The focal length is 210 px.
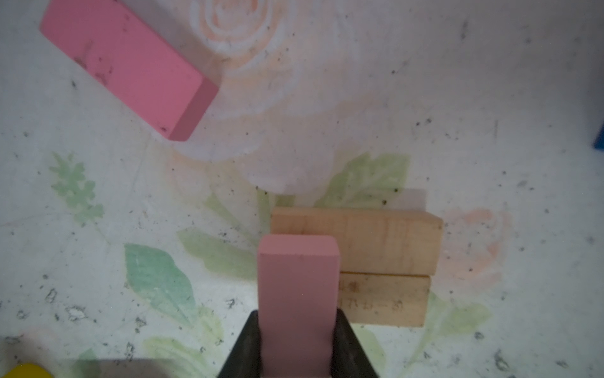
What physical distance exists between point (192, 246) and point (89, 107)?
0.078 metres

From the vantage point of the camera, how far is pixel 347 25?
95 millimetres

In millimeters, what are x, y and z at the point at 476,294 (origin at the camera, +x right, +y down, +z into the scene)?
(92, 52, 113)

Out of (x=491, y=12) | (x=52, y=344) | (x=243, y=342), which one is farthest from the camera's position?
(x=52, y=344)

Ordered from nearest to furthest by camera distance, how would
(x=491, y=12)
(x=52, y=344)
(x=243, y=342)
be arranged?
(x=243, y=342), (x=491, y=12), (x=52, y=344)

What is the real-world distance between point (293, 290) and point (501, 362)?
0.448 ft

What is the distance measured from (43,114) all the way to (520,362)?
0.911 feet

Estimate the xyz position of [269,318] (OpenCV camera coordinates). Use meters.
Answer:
(-0.013, 0.046, 0.079)

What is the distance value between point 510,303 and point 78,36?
0.749 feet

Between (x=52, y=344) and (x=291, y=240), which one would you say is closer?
(x=291, y=240)

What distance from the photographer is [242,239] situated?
109mm

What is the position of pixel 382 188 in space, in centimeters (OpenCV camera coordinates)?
(3.9, 0.0, 10.5)

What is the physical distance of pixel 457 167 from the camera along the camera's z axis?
0.338 feet

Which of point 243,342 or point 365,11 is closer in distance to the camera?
point 243,342

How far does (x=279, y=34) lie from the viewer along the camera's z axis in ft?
0.312

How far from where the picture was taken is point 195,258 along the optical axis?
0.111m

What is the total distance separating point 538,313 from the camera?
0.114 metres

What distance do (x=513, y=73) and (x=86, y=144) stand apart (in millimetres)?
198

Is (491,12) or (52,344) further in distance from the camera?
(52,344)

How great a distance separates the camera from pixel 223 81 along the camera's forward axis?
0.322ft

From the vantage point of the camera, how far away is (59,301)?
115mm

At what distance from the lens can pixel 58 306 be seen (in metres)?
0.115

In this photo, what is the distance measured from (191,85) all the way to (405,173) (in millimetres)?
100
